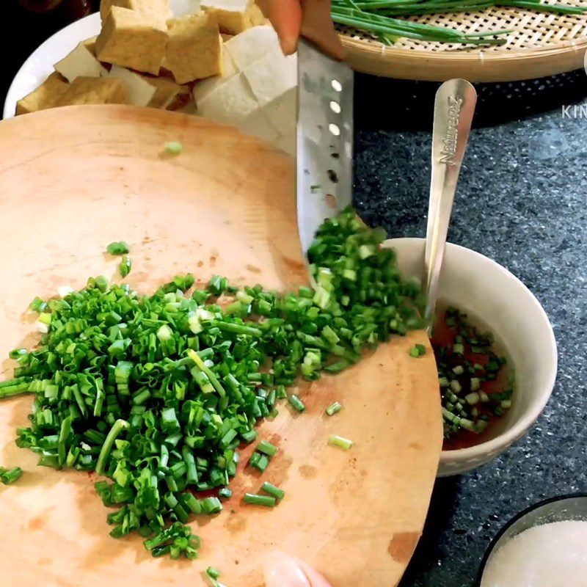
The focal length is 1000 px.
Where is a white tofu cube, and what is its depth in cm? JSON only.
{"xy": [229, 101], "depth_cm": 65.6}
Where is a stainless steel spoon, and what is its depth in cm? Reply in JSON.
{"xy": [444, 178], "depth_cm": 53.7}
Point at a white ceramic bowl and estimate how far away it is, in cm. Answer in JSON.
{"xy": [508, 329], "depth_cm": 56.1}
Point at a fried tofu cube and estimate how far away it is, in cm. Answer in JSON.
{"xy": [133, 40], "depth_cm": 64.7}
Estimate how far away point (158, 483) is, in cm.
48.3
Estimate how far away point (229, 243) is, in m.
0.575
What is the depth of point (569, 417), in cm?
60.4
